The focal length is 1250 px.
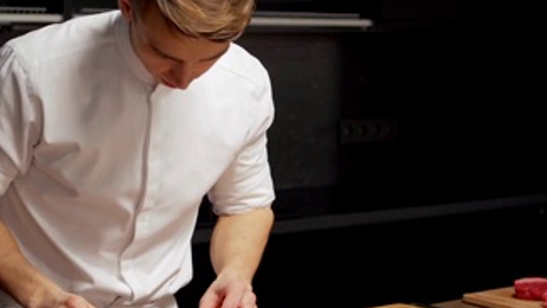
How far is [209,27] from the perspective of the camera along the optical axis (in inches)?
72.6

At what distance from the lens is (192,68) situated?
6.42ft

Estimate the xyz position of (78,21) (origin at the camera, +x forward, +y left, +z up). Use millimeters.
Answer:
(2238, 351, 239)

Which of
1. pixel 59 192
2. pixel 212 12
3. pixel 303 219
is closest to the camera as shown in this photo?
pixel 212 12

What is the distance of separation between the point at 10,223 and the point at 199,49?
0.61 meters

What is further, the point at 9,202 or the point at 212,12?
the point at 9,202

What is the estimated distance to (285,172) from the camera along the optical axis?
4562mm

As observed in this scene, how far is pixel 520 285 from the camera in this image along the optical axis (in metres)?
2.50

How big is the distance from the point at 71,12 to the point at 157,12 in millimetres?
1738

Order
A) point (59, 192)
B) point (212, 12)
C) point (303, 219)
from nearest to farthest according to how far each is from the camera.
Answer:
1. point (212, 12)
2. point (59, 192)
3. point (303, 219)

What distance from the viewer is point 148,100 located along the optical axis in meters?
2.22

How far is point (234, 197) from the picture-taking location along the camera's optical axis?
2410mm

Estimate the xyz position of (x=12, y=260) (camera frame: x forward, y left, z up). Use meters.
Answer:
(2.04, 0.43, -0.18)

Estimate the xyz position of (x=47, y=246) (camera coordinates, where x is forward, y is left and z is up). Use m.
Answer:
(2.28, 0.42, -0.17)

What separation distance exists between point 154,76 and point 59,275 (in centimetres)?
44

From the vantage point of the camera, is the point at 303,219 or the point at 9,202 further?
the point at 303,219

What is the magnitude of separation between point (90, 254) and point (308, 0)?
2.29 metres

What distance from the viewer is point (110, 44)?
221 cm

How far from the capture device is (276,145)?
4.55 meters

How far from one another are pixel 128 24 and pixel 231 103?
0.26 metres

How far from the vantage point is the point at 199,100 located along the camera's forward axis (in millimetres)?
2282

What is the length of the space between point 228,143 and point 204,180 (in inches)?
3.2

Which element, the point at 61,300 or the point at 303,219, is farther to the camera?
the point at 303,219
